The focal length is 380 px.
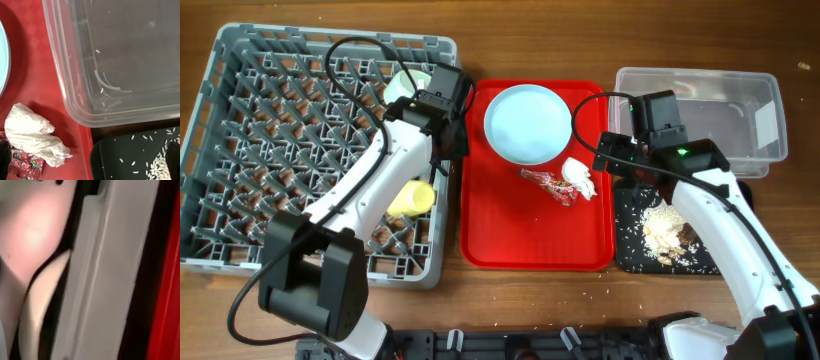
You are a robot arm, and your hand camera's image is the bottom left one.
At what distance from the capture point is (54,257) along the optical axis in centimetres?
14.3

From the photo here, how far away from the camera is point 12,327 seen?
0.472ft

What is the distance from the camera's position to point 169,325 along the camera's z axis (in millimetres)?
175

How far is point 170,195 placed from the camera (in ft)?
0.542

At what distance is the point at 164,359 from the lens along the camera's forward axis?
17.7cm

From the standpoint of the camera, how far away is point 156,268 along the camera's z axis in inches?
6.54

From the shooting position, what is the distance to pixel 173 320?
17.6 cm

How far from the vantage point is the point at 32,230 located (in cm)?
14.1

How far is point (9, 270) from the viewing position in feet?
0.466
